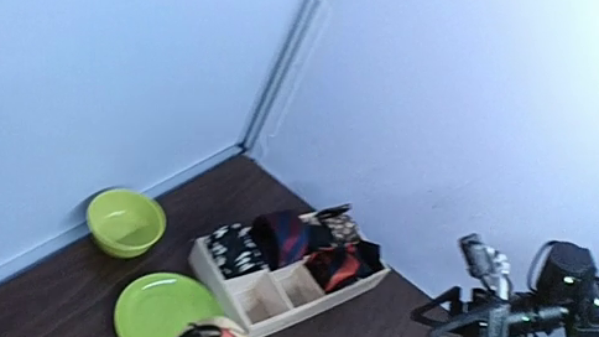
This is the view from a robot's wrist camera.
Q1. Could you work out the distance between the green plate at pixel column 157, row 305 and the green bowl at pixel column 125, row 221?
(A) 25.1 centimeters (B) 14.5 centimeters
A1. (B) 14.5 centimeters

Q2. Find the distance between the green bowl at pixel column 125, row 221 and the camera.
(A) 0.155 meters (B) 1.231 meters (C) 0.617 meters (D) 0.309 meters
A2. (C) 0.617 meters

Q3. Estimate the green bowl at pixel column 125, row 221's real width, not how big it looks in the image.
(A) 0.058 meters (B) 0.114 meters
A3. (B) 0.114 meters

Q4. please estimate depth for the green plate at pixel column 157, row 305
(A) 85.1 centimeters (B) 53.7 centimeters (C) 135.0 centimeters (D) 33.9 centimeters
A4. (B) 53.7 centimeters

